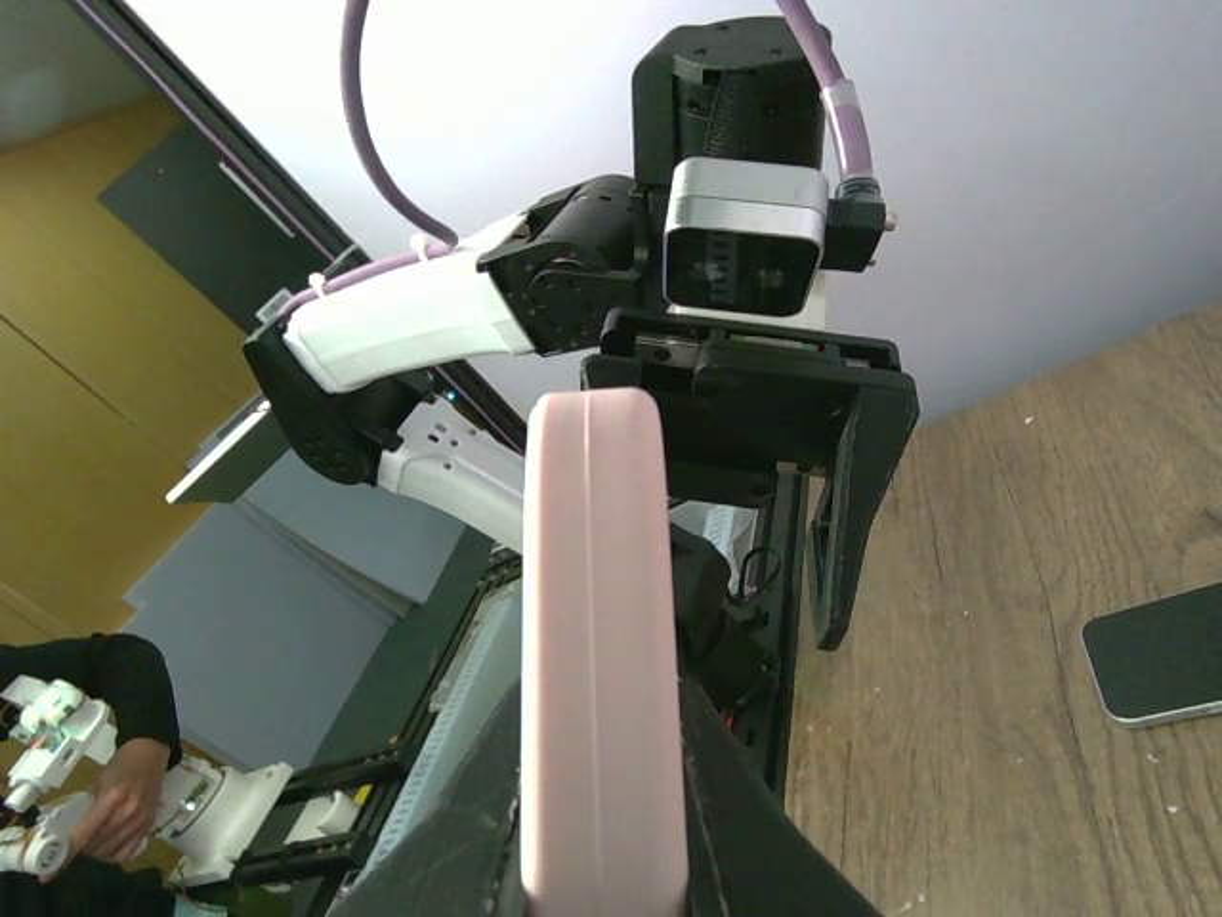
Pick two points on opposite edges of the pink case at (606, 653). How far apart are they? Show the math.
Physical size ≈ 1.2 cm
Edge pixels: (524, 653), (674, 653)
Apparent size = 674 - 524 = 150 px
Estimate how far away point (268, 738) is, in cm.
314.0
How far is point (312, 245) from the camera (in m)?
0.778
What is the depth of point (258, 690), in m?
3.175
